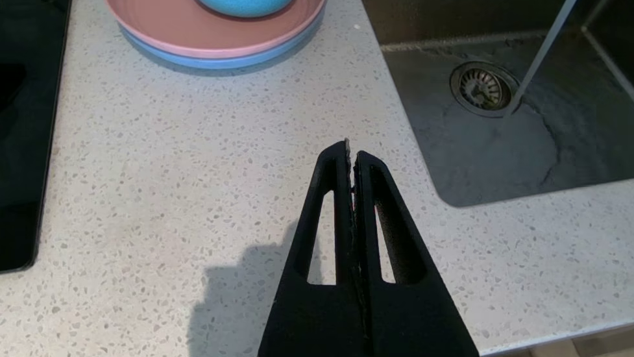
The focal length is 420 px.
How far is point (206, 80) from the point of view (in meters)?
0.330

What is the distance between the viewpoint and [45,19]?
1.155 feet

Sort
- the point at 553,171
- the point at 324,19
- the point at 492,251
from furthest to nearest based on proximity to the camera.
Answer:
the point at 553,171 > the point at 324,19 > the point at 492,251

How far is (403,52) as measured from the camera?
68.9cm

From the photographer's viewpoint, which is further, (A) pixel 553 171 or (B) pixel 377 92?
(A) pixel 553 171

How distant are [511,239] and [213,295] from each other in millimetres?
191

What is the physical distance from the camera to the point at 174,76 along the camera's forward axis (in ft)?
1.083

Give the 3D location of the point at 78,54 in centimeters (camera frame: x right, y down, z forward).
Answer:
(-19.1, -10.0, 33.5)

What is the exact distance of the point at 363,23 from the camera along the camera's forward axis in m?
0.382

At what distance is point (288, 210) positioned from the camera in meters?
0.275

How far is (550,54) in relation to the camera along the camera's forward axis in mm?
706

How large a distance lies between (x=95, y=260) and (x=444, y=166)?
453mm

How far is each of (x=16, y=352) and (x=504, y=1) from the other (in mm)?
732

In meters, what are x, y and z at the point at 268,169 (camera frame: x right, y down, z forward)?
(-0.033, -0.006, 0.290)

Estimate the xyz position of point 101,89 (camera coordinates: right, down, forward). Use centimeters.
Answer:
(-16.3, -6.7, 31.7)

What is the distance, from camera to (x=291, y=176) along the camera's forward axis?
28.9cm

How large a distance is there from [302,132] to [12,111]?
20.8 centimetres

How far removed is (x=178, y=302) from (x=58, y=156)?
137mm

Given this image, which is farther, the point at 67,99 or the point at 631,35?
the point at 631,35

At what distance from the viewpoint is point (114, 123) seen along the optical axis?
30.1 cm

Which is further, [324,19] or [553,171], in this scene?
[553,171]

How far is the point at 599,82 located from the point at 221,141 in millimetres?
652

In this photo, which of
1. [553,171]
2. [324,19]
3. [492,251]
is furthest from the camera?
[553,171]
